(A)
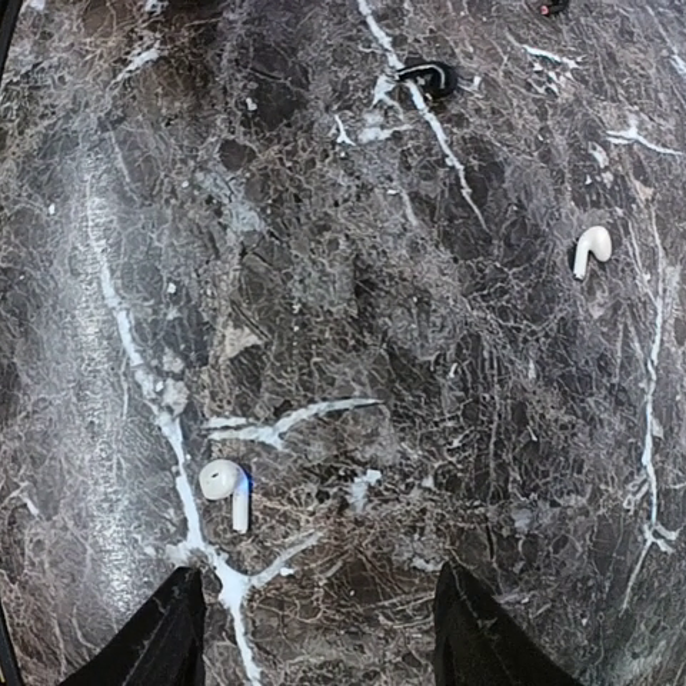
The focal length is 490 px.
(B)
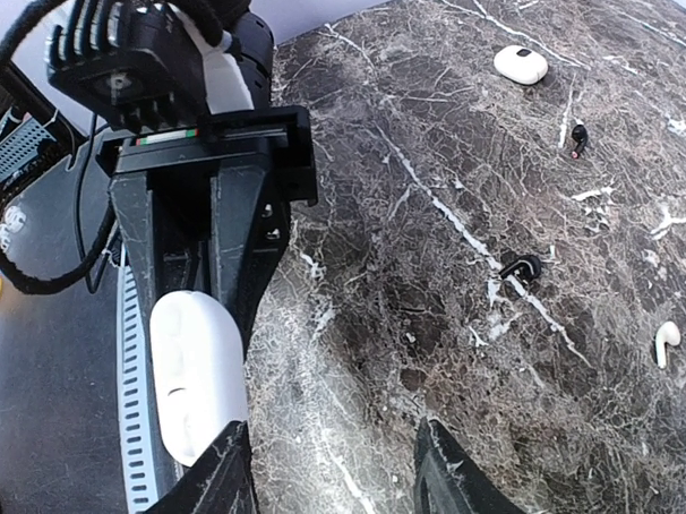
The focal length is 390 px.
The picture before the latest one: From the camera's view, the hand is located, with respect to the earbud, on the right.
